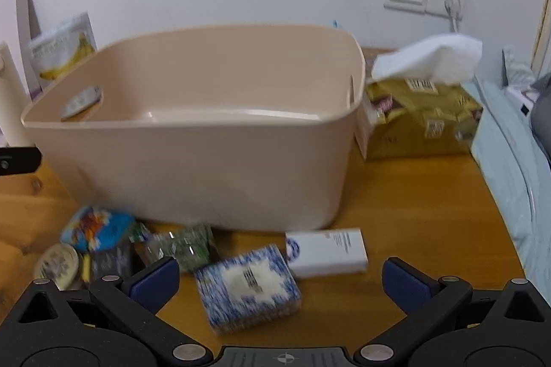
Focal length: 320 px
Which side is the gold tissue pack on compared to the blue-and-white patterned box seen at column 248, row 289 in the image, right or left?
right
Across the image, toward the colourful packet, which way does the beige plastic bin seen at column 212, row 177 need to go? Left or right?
left
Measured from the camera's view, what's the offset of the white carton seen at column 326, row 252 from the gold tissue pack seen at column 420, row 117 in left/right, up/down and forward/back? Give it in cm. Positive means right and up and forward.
-10, -12, -5
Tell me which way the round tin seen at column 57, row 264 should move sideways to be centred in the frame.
right
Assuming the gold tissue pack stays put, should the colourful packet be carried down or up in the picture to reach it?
up
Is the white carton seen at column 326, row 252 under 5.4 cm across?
Yep
